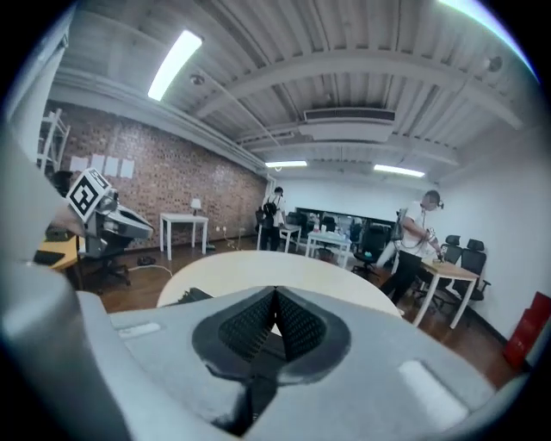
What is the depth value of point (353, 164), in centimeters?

It's about 345.3 cm away.

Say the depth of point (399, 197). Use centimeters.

About 307.3 cm.

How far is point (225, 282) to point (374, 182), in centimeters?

Best guess: 438.9 cm.

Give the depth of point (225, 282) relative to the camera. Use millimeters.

Its depth is about 521 mm.

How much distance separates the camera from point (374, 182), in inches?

I'd estimate 129.6 in.

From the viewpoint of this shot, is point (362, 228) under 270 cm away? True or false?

false

